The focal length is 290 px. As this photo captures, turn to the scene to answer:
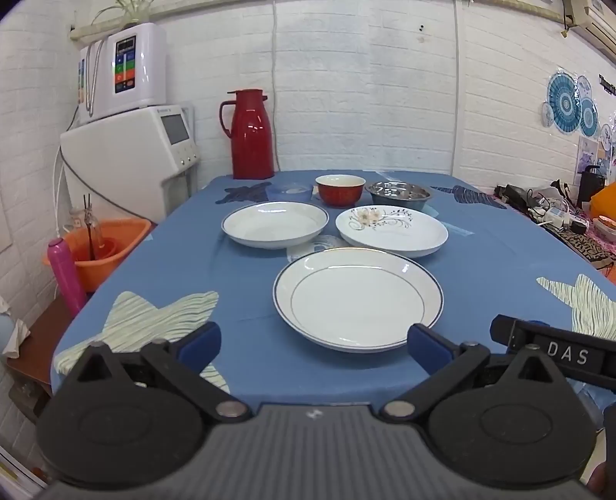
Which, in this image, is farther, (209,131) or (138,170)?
(209,131)

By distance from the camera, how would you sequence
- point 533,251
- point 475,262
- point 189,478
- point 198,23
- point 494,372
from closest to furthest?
point 189,478
point 494,372
point 475,262
point 533,251
point 198,23

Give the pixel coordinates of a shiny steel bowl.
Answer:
(399, 194)

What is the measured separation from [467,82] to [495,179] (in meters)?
0.43

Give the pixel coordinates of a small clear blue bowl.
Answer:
(291,191)

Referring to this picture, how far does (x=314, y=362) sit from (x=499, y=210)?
0.64 metres

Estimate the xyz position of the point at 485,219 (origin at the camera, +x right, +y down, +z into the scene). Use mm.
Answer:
(373, -81, 559)

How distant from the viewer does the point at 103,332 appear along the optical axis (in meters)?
0.25

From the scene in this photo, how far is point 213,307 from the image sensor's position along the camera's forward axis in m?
0.31

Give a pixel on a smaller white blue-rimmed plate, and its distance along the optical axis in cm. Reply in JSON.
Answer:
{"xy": [275, 223], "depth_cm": 50.6}

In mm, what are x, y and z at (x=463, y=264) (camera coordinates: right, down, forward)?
(217, 12, 391)

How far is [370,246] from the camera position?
1.230 ft

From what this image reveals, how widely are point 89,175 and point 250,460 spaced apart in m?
1.00

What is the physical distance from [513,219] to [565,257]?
192mm

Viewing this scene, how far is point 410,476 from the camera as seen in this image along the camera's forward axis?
3.9 cm

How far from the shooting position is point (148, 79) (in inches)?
23.99

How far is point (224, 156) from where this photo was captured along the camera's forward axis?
931 millimetres

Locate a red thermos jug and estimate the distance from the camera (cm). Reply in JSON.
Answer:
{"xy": [249, 134], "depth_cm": 80.9}

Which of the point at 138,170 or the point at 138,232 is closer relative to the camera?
the point at 138,170

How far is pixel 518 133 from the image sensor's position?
0.93 meters

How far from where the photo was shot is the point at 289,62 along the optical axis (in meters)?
0.80
